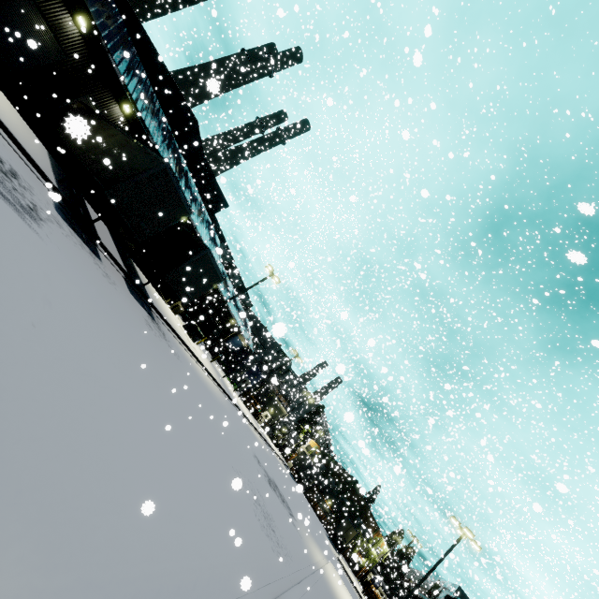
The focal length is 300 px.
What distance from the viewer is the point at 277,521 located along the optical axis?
51.6ft

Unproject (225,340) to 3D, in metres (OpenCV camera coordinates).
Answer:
(-13.66, 7.47, 54.97)

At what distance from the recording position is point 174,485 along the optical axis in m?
6.78

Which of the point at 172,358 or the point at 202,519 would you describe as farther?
the point at 172,358

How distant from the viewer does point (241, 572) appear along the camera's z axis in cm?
736

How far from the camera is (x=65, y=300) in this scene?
716 centimetres

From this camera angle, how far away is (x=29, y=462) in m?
3.49

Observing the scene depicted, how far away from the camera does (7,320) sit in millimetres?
4699

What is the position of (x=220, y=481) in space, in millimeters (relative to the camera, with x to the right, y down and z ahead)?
(-2731, 6287, 10344)

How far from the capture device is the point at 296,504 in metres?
30.6

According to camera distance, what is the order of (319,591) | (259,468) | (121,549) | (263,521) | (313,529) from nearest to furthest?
(121,549) → (263,521) → (319,591) → (259,468) → (313,529)

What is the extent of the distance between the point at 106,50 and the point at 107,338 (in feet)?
57.4

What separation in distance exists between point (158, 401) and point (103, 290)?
4.75 meters

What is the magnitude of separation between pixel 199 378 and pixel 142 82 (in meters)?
21.0

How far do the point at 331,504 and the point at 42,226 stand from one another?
230ft

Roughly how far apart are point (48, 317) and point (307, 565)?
60.0ft

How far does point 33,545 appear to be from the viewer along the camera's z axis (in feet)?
9.68

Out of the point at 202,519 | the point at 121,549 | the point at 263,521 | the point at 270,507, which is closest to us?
the point at 121,549

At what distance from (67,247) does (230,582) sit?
417 inches

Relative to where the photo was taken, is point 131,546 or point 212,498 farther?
point 212,498

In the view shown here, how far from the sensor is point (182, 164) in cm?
2561

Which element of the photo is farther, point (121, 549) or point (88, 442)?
point (88, 442)

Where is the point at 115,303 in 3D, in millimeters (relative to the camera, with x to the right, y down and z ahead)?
(-6980, 160, 11367)
